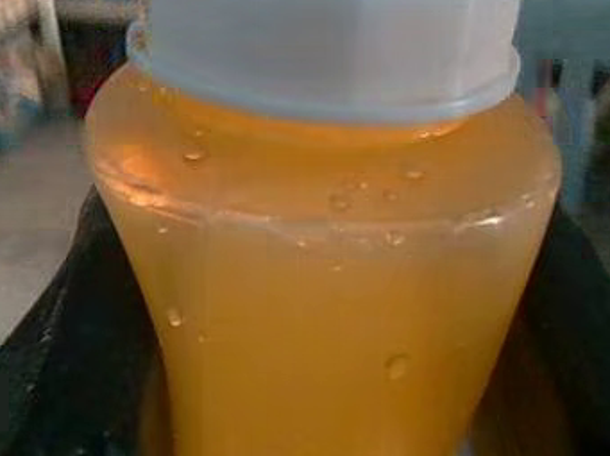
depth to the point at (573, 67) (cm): 117
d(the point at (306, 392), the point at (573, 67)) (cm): 122
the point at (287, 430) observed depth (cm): 7
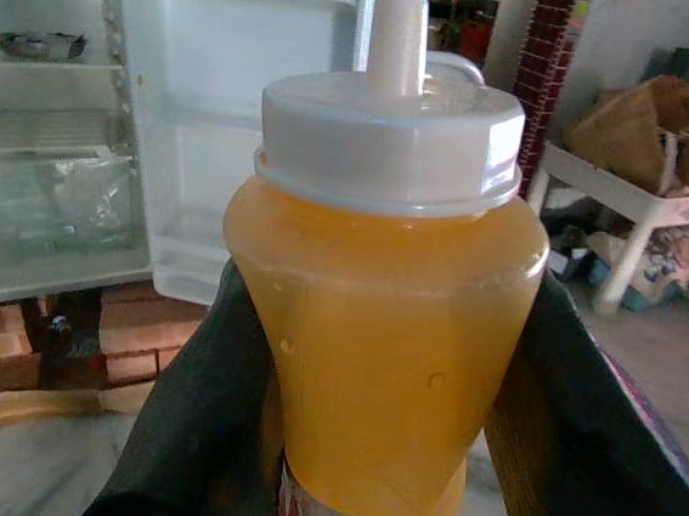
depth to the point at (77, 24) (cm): 100
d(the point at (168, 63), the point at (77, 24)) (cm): 42
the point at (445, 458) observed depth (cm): 7
